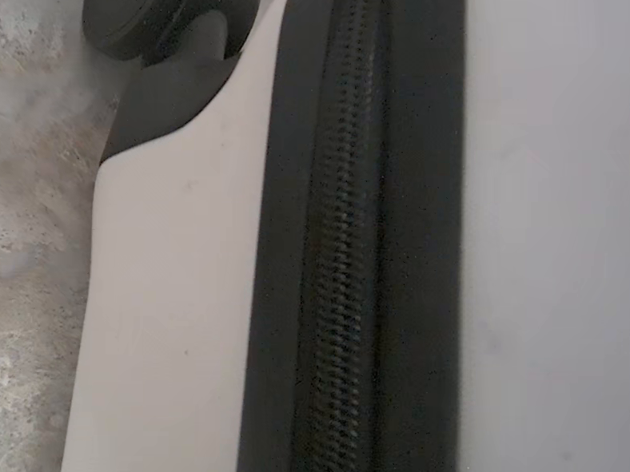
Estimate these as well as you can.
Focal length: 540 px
How much farther point column 56, row 421 is than point column 547, row 60 from the camera: 0.07 metres.
In the comparison between the zipper @ column 340, row 263 and point column 27, row 442, the closer to the camera is the zipper @ column 340, row 263.
The image puts point column 185, row 292 at a depth of 0.13 metres.
Of point column 59, row 370 and point column 572, row 109, the one in front from the camera's view is point column 572, row 109.
The actual distance between point column 185, row 292 and point column 474, row 361 is close to 0.06 metres.
Looking through the camera, point column 474, row 361 is about 0.10 metres away.
